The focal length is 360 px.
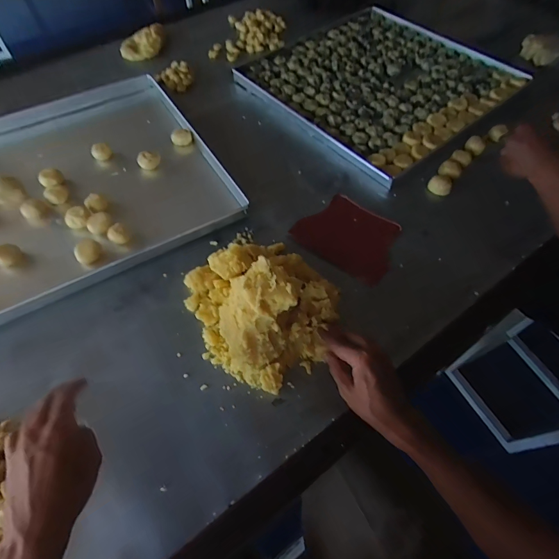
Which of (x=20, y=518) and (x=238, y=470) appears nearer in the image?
(x=20, y=518)

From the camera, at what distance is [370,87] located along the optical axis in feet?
2.74

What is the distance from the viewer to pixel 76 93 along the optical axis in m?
0.83

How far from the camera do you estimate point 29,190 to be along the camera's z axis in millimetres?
711

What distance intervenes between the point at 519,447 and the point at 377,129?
3.133 ft

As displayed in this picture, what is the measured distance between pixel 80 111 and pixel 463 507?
99.1 centimetres

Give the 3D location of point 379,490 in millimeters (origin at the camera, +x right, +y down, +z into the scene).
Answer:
(142, 300, 513)

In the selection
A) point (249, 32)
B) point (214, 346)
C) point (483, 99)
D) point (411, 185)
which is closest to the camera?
point (214, 346)

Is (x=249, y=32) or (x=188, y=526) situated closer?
(x=188, y=526)

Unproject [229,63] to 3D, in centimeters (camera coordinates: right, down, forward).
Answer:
(-13.2, -56.6, 93.5)

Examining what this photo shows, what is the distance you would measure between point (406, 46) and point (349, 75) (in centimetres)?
21.9

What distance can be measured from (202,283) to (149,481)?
26.7cm

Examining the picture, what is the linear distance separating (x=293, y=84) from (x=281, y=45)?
0.21 meters

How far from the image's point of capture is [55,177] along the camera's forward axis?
664 millimetres

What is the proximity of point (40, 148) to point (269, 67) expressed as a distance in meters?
0.55

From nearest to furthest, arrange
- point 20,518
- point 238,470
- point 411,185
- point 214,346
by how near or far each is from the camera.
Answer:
point 20,518 → point 238,470 → point 214,346 → point 411,185

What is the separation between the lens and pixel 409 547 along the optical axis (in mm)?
456

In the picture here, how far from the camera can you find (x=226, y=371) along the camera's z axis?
50.3 cm

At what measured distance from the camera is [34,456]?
0.32 m

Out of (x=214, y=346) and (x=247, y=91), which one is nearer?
(x=214, y=346)

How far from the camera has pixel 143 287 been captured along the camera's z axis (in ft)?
1.85

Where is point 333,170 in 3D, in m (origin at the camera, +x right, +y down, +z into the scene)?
(0.109, -0.220, 0.722)

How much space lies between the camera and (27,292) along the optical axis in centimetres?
58.1
